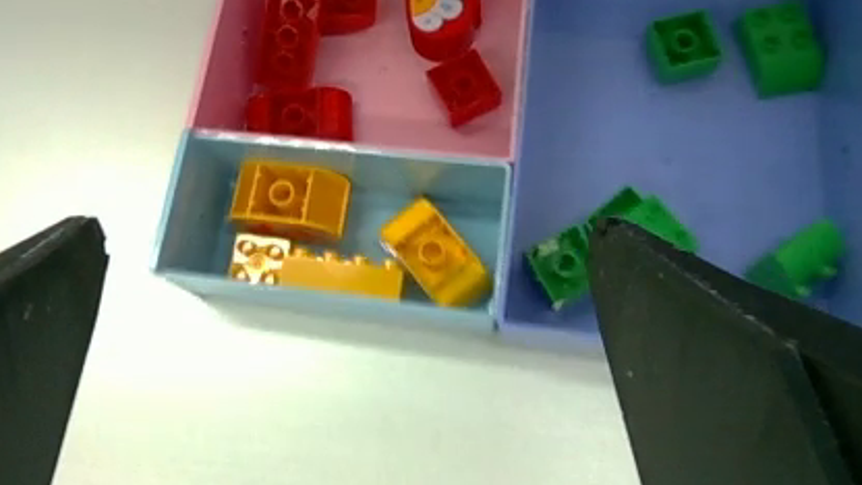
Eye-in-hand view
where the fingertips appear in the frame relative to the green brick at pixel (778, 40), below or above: below
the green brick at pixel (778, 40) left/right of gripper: right
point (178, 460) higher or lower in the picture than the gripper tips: lower
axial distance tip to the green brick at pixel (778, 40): 9.4 inches
